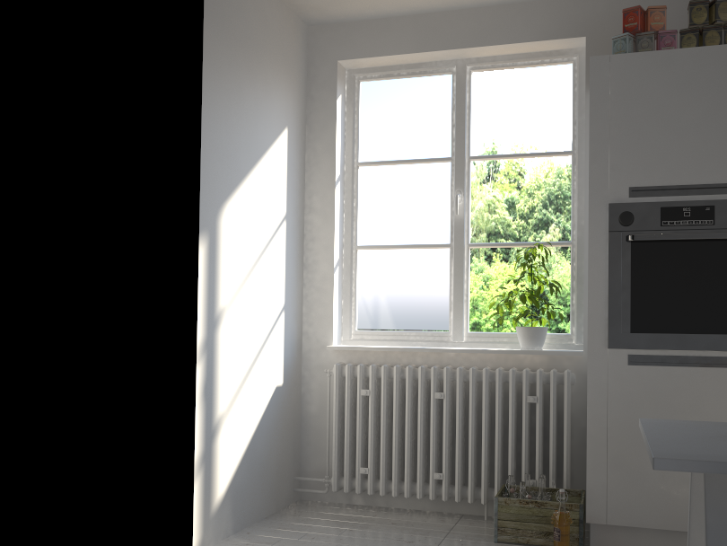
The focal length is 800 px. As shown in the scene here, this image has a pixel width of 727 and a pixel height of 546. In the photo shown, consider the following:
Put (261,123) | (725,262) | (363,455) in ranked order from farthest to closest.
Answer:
1. (363,455)
2. (261,123)
3. (725,262)

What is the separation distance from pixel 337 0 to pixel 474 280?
28.0ft

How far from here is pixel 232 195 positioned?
350cm

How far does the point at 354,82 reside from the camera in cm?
448

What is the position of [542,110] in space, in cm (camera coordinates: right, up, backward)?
(279, 252, -1259)

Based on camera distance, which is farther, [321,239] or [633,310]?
[321,239]

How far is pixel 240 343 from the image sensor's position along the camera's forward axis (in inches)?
141

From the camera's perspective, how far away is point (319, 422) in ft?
13.9

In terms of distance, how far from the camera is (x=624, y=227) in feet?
11.0

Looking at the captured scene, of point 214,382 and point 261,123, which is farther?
point 261,123

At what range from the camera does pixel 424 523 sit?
12.3ft

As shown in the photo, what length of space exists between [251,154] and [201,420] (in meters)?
1.26

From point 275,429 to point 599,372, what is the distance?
159 centimetres

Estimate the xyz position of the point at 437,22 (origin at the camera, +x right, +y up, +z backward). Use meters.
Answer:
(0.38, 1.29, -4.20)

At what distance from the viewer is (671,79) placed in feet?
11.0

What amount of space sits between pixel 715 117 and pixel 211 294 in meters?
2.18

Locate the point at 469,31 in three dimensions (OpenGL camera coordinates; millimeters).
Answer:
(543, 1231, -4146)

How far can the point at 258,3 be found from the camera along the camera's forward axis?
3.79 metres

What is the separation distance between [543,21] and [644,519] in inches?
94.8

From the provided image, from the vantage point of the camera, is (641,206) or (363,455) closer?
(641,206)

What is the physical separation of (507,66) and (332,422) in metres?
2.09

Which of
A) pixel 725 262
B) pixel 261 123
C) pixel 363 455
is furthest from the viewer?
pixel 363 455

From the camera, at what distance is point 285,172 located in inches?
161
